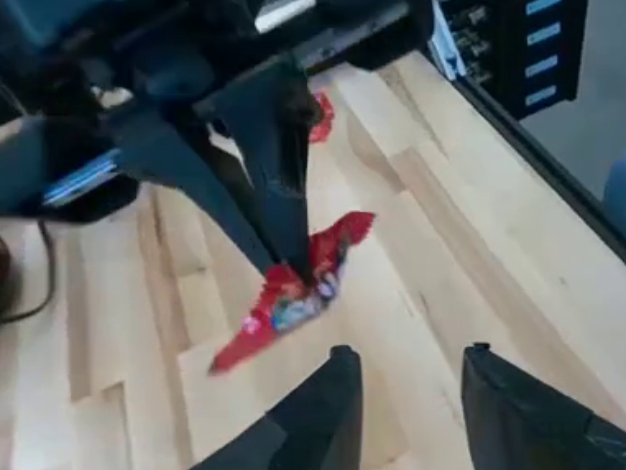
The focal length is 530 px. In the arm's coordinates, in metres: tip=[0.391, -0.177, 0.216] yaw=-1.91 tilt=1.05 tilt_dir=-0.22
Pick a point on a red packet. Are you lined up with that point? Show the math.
Red packet: pixel (291, 303)
Going straight down, the gripper lands: below the picture
Gap right in the picture ≈ -0.050 m
Gap up in the picture ≈ 0.065 m
Picture right, in the arm's axes = (cos(yaw), sin(yaw)) = (cos(-1.91), sin(-1.91)) = (-0.333, -0.943)
Picture up, in the arm's axes = (-sin(yaw), cos(yaw)) = (0.943, -0.333)
Move = gap right * picture right + gap up * picture up = -0.050 * (-0.333, -0.943) + 0.065 * (0.943, -0.333) = (0.078, 0.026) m
Goal = tip + move = (0.391, -0.177) + (0.078, 0.026) = (0.469, -0.151) m
Length of the move = sqrt(0.078^2 + 0.026^2) = 0.082 m
Lined up (within 0.02 m)? 0.082 >= 0.02, so no
